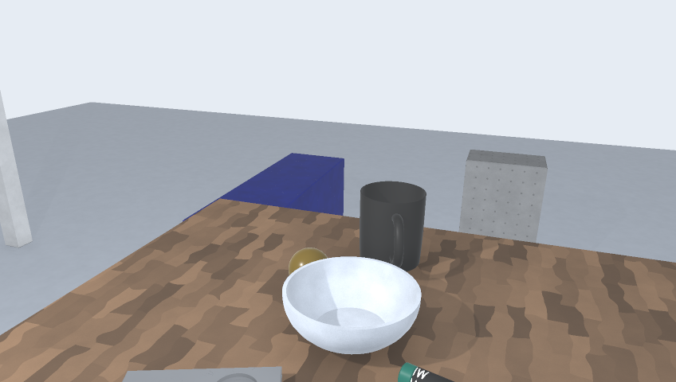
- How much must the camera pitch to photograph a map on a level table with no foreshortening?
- approx. 70°
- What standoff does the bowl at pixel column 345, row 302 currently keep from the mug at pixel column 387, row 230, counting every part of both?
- approx. 0.03m
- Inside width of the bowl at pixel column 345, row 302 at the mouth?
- approx. 0.11m
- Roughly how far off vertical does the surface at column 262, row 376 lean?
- approx. 90°
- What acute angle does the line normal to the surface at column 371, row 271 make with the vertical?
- approx. 78°
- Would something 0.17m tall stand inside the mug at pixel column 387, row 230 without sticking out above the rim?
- nope
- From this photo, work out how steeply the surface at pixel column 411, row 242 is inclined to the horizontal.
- approx. 88°
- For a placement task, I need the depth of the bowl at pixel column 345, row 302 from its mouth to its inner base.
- approx. 0.04m
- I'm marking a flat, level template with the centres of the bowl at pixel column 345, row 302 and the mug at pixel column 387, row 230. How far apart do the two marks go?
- approx. 0.15m
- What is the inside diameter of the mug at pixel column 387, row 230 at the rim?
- approx. 0.07m
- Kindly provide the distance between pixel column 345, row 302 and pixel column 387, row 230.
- approx. 0.09m
